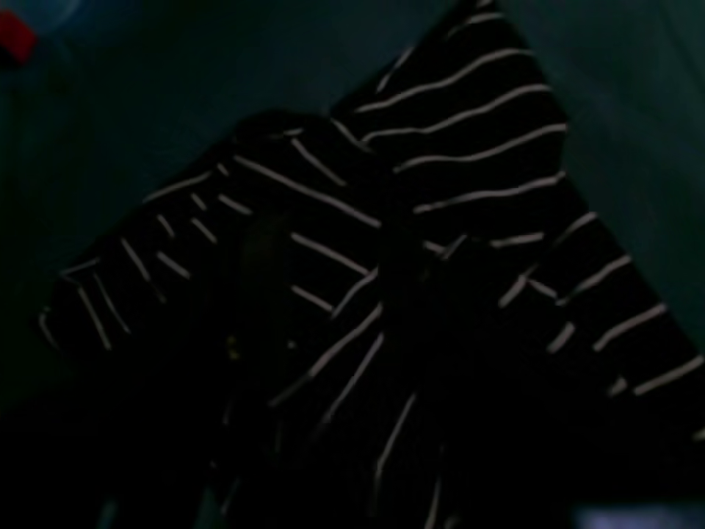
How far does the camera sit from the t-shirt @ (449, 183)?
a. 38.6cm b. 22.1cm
b

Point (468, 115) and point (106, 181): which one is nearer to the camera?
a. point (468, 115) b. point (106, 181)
a

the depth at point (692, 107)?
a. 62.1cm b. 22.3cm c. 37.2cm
b

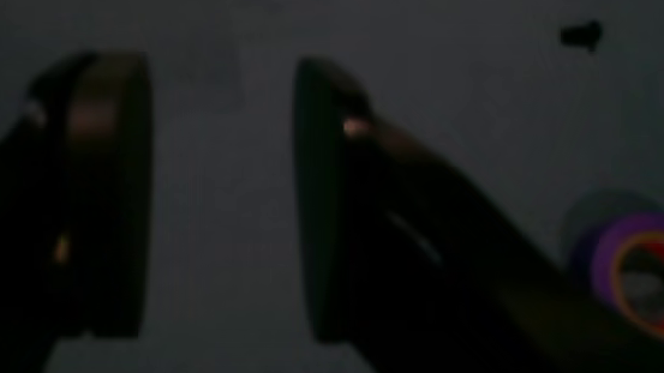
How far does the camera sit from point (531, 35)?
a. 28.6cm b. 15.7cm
a

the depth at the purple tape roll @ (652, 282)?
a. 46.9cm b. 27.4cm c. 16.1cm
b

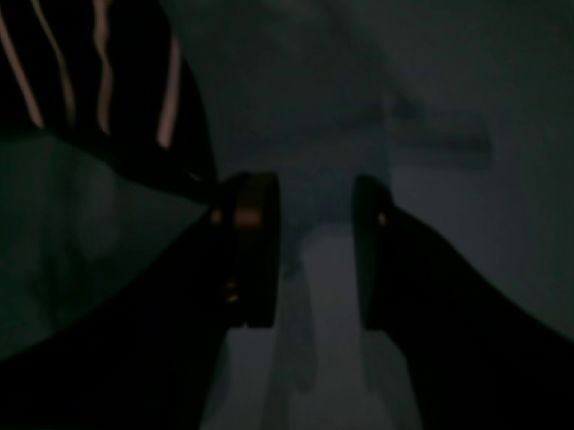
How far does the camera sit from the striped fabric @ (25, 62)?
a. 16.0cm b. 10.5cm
a

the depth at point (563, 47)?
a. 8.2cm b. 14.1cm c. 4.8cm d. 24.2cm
b

